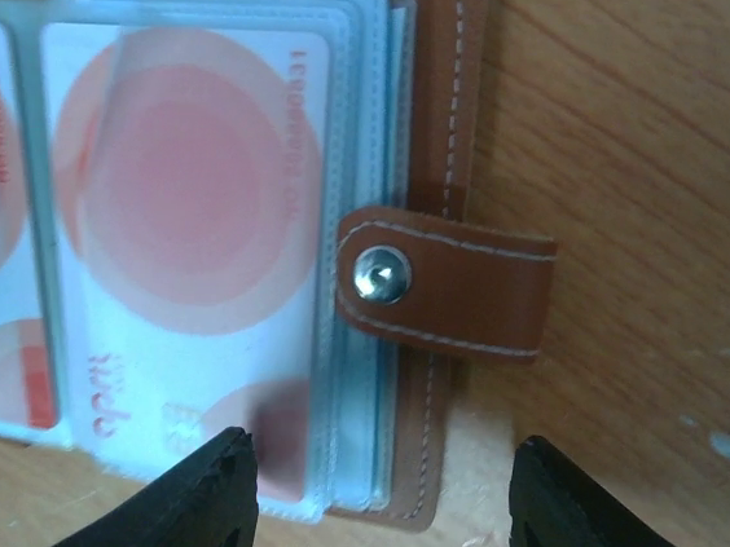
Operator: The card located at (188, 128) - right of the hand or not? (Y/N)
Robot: N.
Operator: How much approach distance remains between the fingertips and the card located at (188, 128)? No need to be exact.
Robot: Roughly 2 centimetres.
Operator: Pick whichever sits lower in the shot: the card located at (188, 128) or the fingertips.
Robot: The fingertips.
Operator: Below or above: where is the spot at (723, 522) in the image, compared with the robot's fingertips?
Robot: Below.
